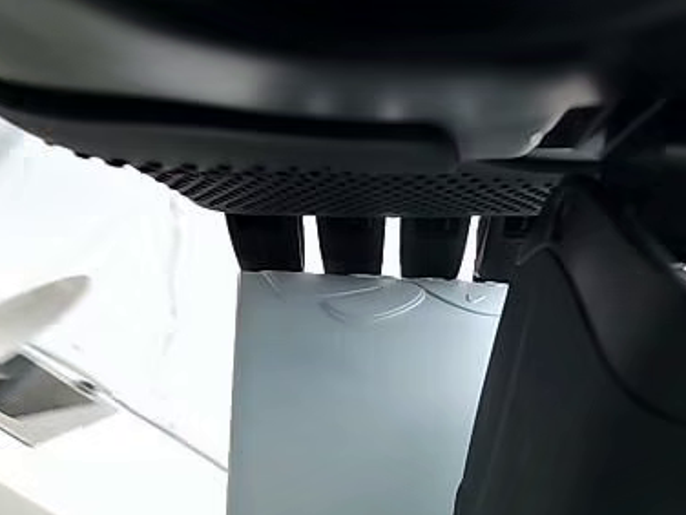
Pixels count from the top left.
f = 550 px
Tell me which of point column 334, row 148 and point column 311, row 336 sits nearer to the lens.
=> That would be point column 334, row 148.
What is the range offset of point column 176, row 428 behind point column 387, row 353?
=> Point column 176, row 428 is 672 millimeters farther back.
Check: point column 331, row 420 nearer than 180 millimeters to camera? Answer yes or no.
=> Yes.
